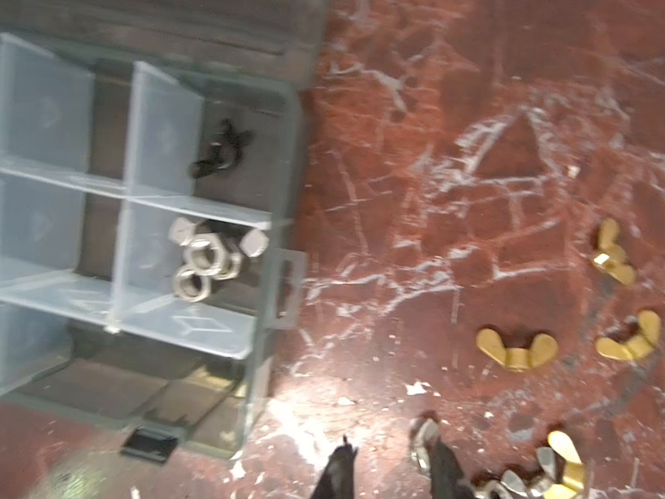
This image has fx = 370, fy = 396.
If a printed copy of the photo were rotated by 180 degrees twice, where would the brass wing nut at pixel (519, 360) be, left or right?
right
Would the NumPy slice img[:, :img.shape[1] // 2] include the brass wing nut at pixel (519, 360)?
no
